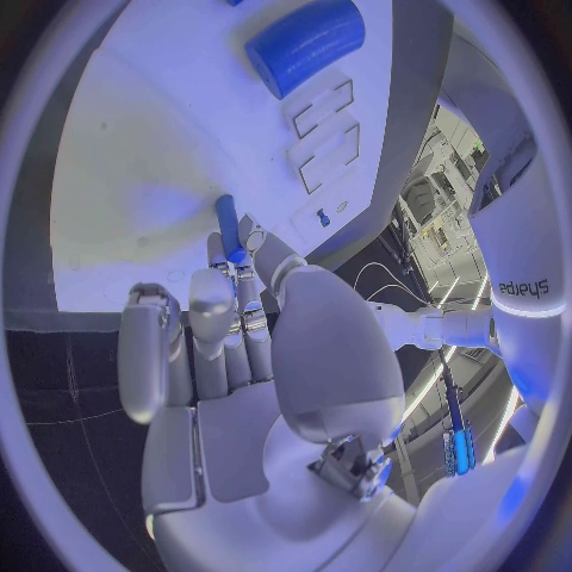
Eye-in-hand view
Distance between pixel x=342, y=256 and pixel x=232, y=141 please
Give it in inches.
23
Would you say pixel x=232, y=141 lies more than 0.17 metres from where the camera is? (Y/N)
N
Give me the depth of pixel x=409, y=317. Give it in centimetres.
39
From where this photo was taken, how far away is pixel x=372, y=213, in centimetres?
38
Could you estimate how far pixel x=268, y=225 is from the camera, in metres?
0.20
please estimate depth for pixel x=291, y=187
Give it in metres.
0.17
